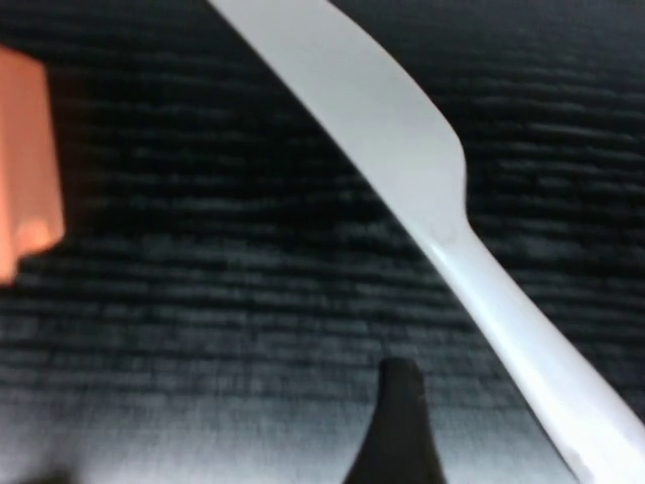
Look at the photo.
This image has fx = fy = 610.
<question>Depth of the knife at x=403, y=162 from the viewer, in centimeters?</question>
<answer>15.6 centimeters</answer>
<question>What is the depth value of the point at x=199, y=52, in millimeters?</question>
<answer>144 millimeters</answer>
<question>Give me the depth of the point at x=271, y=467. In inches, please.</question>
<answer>6.3 inches</answer>
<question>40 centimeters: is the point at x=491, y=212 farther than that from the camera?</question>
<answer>no</answer>
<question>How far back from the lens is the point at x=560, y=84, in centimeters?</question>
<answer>16.1 centimeters</answer>
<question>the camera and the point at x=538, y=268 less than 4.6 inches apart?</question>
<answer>no</answer>
